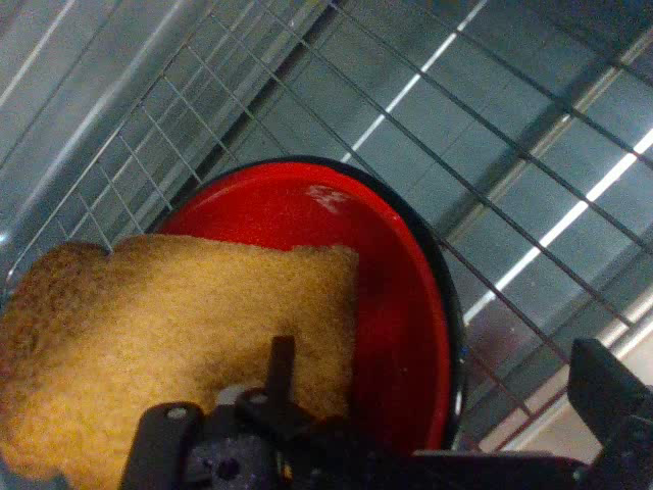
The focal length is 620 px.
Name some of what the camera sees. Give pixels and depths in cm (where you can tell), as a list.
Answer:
- toast (164,338)
- red plate (403,307)
- rack (480,134): 30.6 cm

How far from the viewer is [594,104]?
0.934ft
